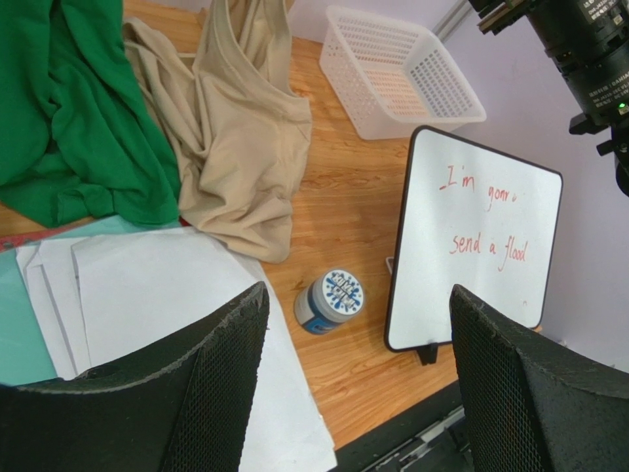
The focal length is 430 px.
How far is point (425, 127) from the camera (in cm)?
54.2
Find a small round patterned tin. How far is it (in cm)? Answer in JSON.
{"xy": [330, 300], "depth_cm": 49.9}
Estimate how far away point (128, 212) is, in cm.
44.7
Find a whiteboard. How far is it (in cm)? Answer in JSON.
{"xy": [481, 197], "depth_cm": 63.9}
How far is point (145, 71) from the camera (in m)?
0.474
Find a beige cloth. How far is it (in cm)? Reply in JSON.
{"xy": [228, 110], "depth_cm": 52.2}
